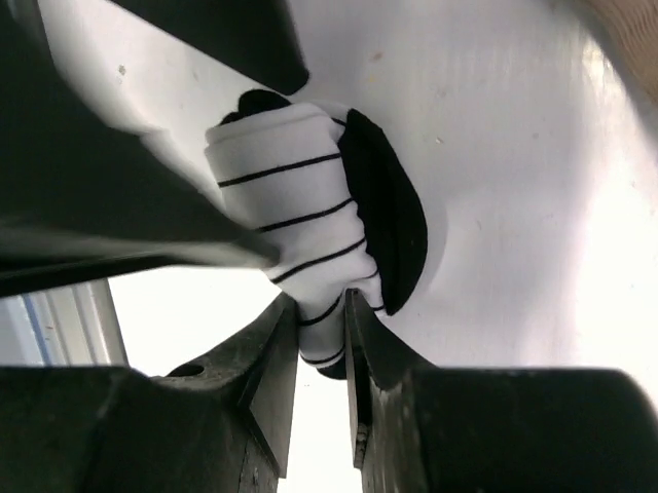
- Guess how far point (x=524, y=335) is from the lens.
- 13.9 centimeters
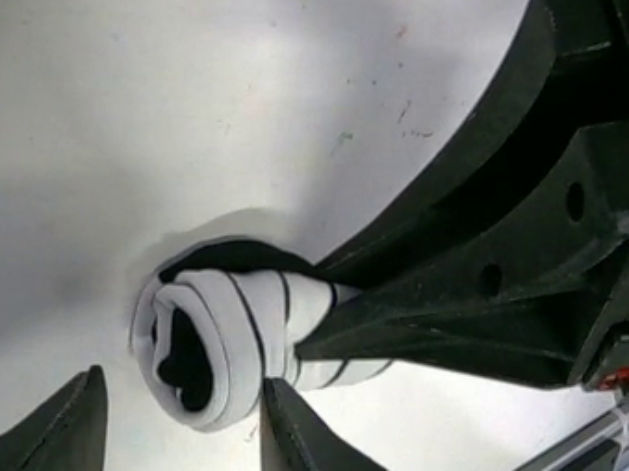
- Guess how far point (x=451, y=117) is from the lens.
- 28.6 centimeters
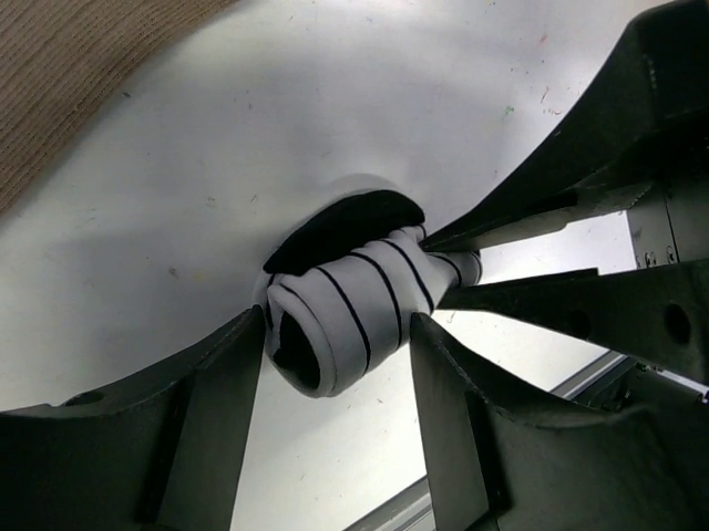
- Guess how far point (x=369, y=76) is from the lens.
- 15.4 centimeters
